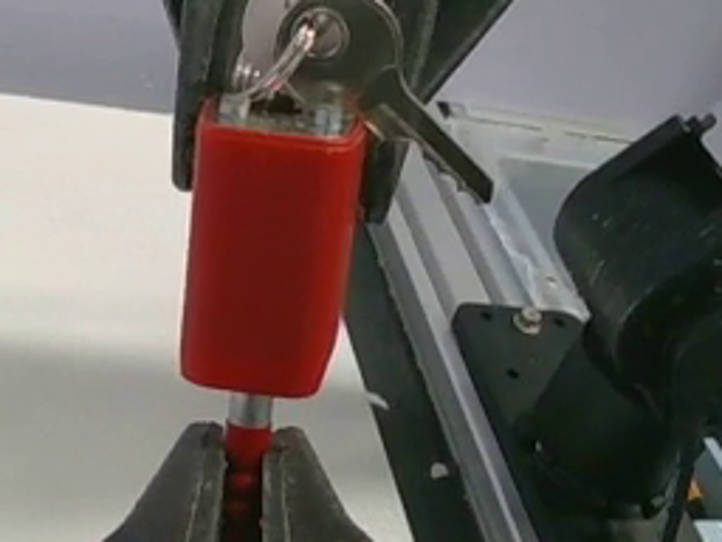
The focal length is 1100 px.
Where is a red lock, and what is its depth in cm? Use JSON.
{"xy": [274, 196], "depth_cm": 11.7}
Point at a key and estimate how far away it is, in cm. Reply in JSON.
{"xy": [351, 60], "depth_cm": 12.3}
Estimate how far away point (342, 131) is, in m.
0.120
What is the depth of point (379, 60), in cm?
12.4
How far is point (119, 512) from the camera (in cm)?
40.1
